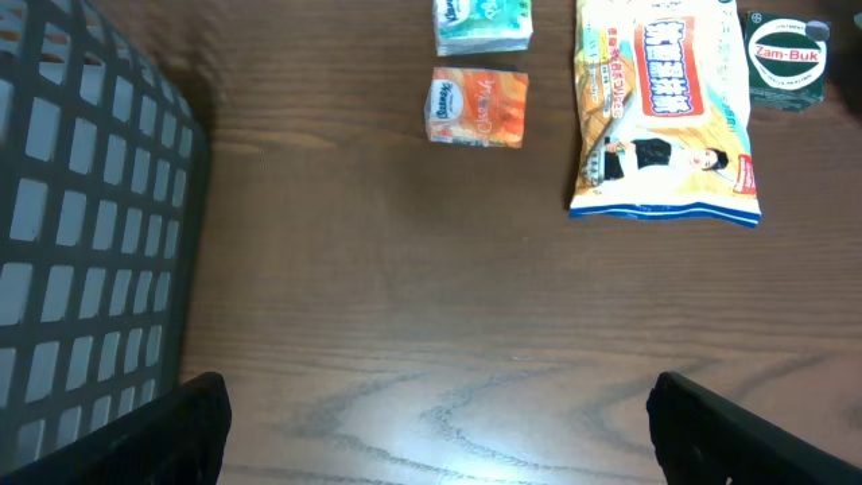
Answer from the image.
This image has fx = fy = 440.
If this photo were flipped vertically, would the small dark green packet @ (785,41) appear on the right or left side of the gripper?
Right.
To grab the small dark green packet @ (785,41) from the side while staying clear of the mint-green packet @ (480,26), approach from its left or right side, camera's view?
Right.
